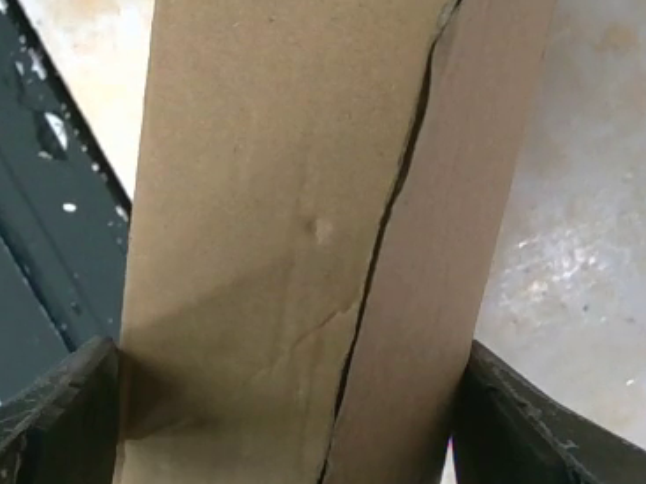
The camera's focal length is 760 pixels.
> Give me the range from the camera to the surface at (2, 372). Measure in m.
About 0.379 m.
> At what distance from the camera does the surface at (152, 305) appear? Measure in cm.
About 13.3 cm.
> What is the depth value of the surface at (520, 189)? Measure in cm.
About 30.4 cm.
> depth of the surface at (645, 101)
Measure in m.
About 0.286 m.
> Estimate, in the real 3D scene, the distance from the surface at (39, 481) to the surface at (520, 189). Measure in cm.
About 24.5 cm.
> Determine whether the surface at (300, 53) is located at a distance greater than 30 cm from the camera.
No.
